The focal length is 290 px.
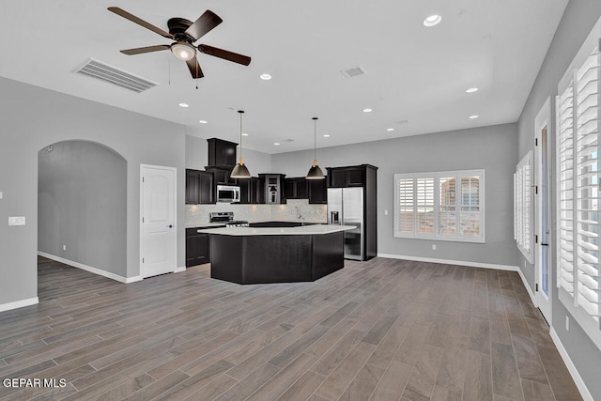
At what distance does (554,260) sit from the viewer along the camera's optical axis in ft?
9.42

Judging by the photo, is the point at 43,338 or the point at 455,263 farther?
the point at 455,263

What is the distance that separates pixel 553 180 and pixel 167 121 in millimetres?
6084

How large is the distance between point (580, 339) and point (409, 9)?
2923 mm

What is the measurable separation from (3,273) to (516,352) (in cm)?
609

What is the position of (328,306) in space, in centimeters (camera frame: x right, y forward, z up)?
(37, 397, -143)

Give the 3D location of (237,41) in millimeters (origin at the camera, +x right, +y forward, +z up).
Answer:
(-660, 3055, 1652)

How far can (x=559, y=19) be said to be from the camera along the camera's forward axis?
2.67 m

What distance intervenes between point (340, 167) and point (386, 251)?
8.00 ft

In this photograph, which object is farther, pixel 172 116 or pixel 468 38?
pixel 172 116

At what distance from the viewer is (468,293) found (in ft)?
14.9

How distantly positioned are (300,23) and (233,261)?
3.83 meters

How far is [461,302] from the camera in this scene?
412cm

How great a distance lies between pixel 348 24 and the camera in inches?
109

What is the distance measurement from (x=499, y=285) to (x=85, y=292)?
6795 millimetres

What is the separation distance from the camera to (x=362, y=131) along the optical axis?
6816 mm

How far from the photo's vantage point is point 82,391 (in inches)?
86.0

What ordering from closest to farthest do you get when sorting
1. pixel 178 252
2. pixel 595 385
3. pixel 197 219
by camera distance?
pixel 595 385, pixel 178 252, pixel 197 219

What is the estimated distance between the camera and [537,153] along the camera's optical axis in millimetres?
3840

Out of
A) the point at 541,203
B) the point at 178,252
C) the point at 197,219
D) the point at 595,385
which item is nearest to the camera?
the point at 595,385

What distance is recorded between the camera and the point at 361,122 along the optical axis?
19.8ft

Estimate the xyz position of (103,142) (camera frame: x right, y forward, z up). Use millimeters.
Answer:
(-3286, 4902, 973)

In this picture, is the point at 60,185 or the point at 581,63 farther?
the point at 60,185
